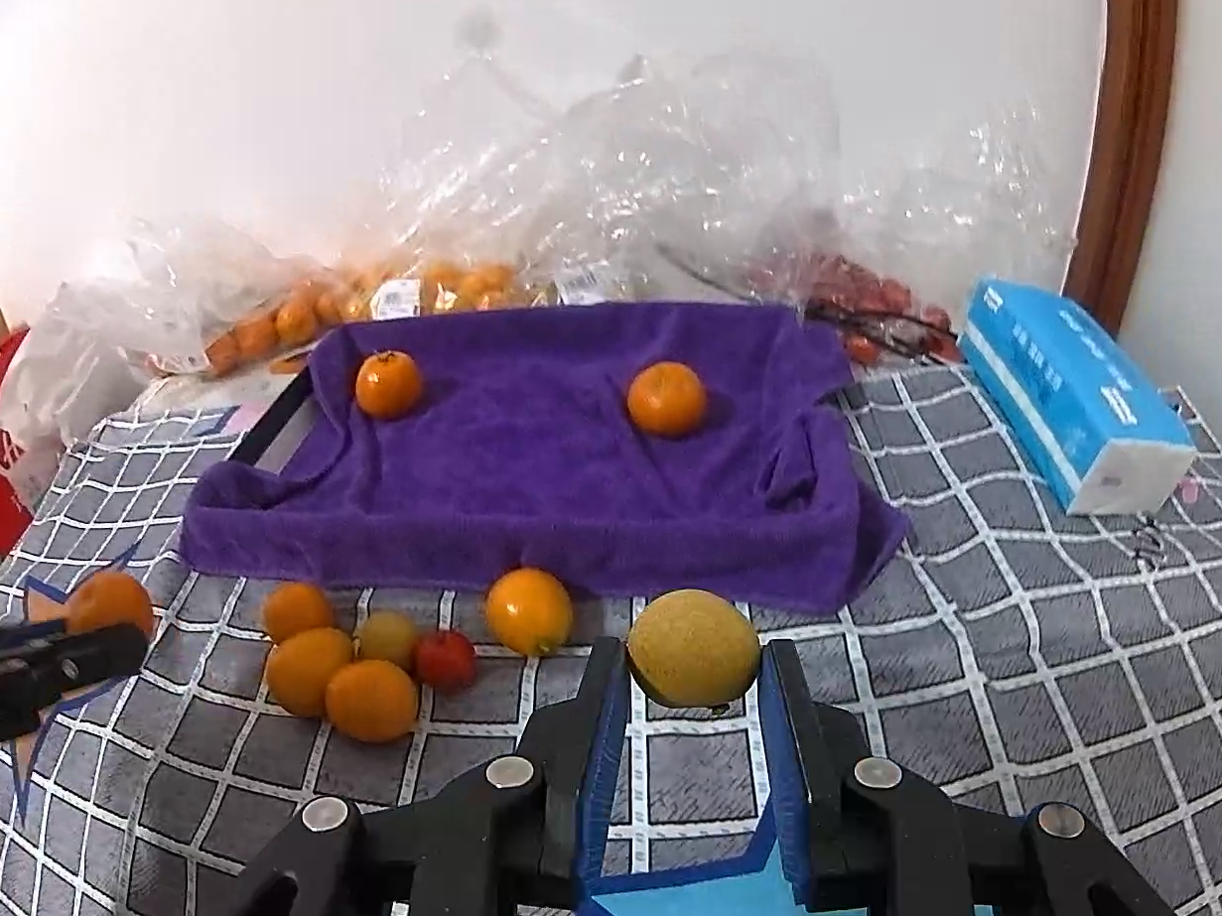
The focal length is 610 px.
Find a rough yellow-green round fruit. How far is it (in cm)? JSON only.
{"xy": [690, 643], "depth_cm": 11.4}
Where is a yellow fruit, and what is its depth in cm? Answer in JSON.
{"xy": [298, 670], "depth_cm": 19.5}
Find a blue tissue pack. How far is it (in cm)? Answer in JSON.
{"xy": [1092, 424], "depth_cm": 25.5}
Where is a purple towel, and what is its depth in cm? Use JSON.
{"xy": [519, 459], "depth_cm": 31.7}
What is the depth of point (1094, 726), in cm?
19.1
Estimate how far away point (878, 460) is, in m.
0.322
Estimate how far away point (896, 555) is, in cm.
26.7
